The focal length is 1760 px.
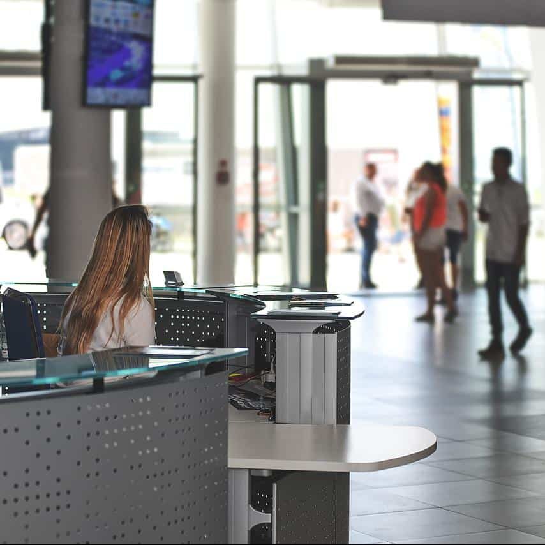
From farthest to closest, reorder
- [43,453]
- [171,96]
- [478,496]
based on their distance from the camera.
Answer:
[171,96], [478,496], [43,453]

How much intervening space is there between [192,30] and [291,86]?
5.60 feet

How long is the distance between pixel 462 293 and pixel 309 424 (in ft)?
64.4

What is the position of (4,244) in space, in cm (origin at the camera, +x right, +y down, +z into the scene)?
(-346, -37, 2265)

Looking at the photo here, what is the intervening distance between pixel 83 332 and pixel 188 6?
20229mm

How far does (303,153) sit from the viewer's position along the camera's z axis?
26.0 meters

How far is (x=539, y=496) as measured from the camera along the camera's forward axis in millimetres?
7979

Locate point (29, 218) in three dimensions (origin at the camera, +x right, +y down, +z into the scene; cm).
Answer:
(-368, -81, 2653)

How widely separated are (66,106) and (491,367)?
4.06m

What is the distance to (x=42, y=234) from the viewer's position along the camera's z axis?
27029 mm

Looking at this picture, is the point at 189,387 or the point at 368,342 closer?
the point at 189,387

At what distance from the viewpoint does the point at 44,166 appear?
26805 millimetres

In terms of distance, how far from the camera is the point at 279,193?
25.9m

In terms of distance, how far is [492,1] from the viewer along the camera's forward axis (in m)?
13.3

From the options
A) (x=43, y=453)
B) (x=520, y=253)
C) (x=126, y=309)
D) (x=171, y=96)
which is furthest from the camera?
(x=171, y=96)

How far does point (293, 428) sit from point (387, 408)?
219 inches

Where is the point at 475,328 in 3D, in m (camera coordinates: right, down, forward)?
(2.15, 0.59, 18.64)

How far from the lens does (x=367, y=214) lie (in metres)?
25.9

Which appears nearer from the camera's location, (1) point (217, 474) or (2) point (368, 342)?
(1) point (217, 474)

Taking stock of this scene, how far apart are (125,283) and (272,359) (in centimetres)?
107

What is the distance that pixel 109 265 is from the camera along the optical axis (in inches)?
246

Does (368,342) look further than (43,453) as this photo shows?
Yes

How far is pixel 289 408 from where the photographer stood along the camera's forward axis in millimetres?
5991
